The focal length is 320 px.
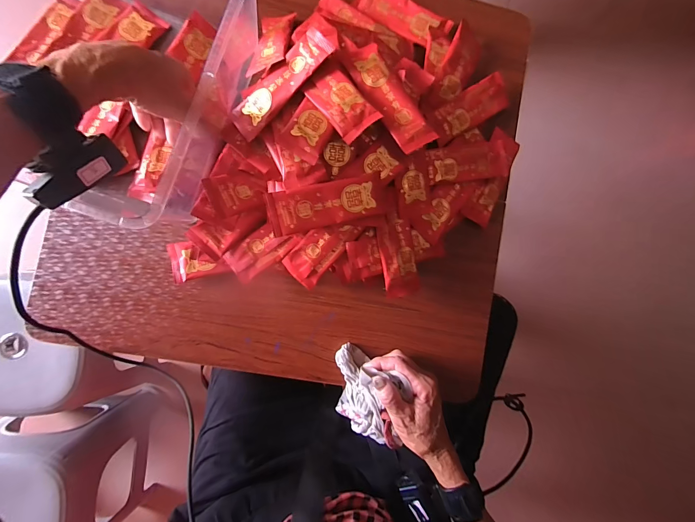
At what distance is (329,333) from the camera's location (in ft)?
1.386

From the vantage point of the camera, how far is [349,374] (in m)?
0.395

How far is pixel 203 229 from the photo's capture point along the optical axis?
377 mm

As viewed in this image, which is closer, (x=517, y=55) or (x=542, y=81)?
(x=517, y=55)

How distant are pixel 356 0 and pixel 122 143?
0.361 metres

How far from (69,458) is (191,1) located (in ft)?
2.665

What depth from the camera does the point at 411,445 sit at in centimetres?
36.1

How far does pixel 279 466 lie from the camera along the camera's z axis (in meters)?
0.403

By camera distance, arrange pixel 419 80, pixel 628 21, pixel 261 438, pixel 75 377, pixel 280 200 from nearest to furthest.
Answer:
pixel 280 200
pixel 419 80
pixel 261 438
pixel 75 377
pixel 628 21

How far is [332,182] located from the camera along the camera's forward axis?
14.10 inches

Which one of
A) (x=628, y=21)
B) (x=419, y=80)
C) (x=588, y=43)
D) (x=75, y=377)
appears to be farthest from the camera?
(x=588, y=43)

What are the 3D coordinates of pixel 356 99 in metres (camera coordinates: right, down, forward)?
(0.009, -0.172, 0.341)

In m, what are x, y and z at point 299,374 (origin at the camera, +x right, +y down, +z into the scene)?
(-0.063, 0.148, 0.419)

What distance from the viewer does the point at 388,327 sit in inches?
17.04

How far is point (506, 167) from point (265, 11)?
1.267 ft

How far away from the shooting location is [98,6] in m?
0.396

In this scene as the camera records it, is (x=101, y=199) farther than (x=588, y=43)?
No

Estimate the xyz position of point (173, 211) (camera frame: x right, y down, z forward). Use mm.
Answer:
(-215, -61, 397)

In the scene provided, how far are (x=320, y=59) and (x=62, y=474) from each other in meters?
0.833

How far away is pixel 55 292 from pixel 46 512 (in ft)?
1.661

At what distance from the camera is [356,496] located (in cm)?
38.6

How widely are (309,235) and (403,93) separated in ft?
0.634
